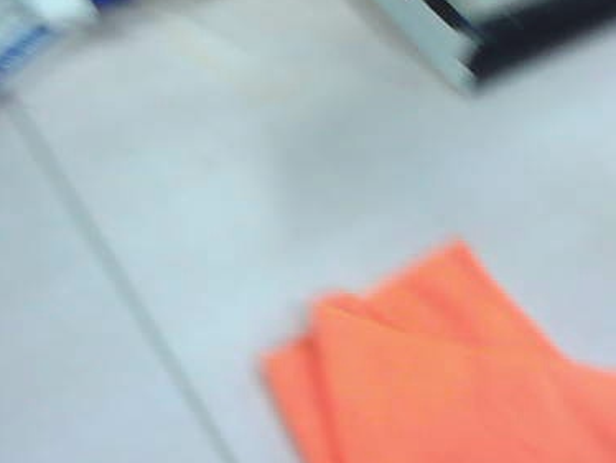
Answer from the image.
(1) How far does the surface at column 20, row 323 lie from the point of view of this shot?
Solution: 49.2 cm.
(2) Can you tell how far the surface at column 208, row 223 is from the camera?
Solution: Around 54.5 cm.
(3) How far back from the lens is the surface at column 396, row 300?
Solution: About 52.4 cm from the camera.
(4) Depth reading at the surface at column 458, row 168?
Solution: Around 59.6 cm.
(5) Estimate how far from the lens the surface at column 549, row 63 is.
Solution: Roughly 67.4 cm from the viewpoint.
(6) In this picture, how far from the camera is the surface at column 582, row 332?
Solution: Its depth is about 52.6 cm.
